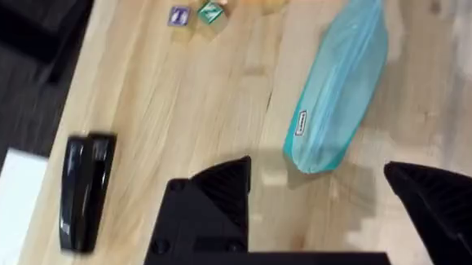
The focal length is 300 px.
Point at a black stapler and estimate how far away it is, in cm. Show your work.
Location: (86, 189)
Opposite edges: (62, 188), (105, 195)
Size in pixels = √((105 - 62)² + (195 - 188)²) = 44 px
True size ≈ 5.8 cm
Distance from the camera = focal length × true size / size in pixels = 300 × 5.8 / 44 = 39.5 cm
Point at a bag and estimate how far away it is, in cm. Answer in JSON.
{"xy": [339, 90], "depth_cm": 32.1}
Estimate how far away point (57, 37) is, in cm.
137.1
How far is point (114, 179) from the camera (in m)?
0.444
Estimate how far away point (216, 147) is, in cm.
42.9
